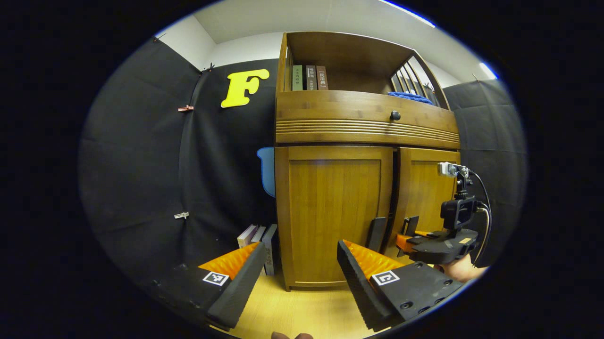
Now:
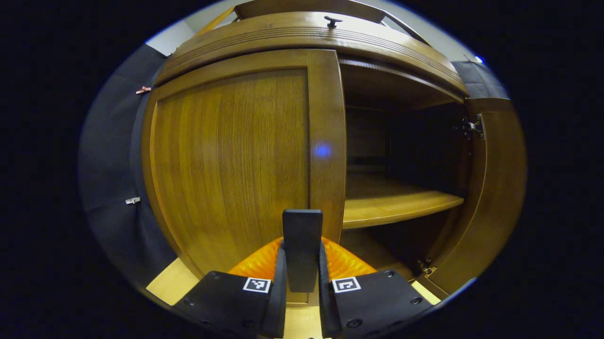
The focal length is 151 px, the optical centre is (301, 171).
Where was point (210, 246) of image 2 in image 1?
[320, 244]
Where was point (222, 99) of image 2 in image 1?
[345, 172]
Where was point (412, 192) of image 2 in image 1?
hidden
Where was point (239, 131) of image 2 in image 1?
[353, 189]
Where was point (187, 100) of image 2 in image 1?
[320, 168]
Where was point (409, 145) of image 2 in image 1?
hidden
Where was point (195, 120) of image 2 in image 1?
[328, 181]
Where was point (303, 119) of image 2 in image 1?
[378, 184]
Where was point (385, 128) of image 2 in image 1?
hidden
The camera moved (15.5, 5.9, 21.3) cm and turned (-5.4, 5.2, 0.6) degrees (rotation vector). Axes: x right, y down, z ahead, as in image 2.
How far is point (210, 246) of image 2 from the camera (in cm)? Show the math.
Same point in image 1: (320, 244)
Lens distortion: too large to triangulate
Depth by eye ≈ 16.8 cm
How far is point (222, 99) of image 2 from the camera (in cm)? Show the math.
Same point in image 1: (345, 172)
Lens distortion: too large to triangulate
Depth by eye ≈ 13.1 cm
